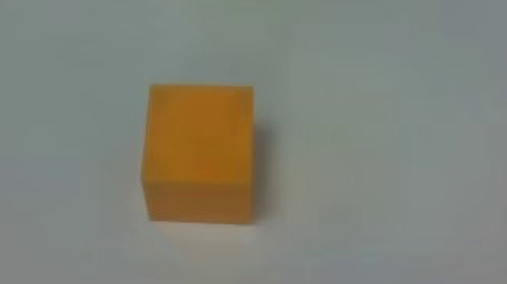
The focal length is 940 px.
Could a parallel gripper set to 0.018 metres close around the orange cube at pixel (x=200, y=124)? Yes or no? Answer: No.
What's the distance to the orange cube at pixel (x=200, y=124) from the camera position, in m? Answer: 0.357 metres.
